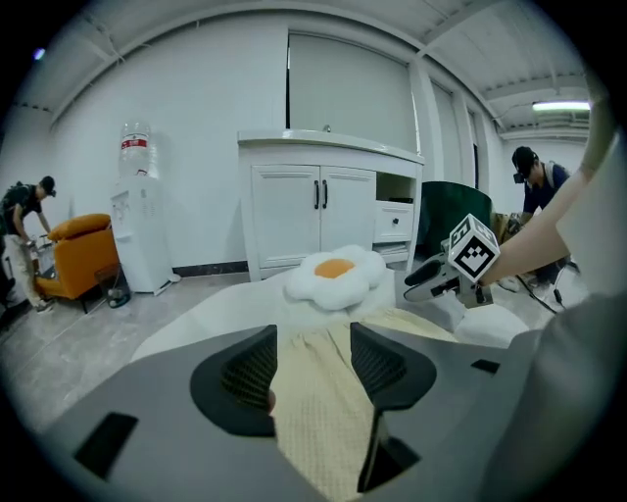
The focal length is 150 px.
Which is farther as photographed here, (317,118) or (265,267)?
(317,118)

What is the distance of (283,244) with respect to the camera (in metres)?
0.650

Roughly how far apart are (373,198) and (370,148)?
0.242 metres

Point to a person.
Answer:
(534, 176)

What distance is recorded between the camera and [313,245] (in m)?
0.686

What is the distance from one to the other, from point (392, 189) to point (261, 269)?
946 mm

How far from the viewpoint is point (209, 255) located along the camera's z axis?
3.308 ft

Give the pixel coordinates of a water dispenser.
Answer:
[136, 216]

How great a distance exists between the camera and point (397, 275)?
51.7 centimetres

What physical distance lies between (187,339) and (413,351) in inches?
14.13

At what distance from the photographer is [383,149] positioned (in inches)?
23.71

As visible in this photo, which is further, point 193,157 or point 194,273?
point 194,273

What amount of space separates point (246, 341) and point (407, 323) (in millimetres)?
358

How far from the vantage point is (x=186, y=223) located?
904 mm

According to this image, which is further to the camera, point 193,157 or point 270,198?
point 193,157

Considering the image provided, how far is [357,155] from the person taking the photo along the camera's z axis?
23.57 inches

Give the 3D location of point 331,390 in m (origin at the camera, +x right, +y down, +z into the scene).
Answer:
(0.028, 0.206, 0.174)

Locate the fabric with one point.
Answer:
[318,413]

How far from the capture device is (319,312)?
1.202 feet

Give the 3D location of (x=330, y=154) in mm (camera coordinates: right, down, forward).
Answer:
(76, -431, 575)

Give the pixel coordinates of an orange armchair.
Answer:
[78,245]
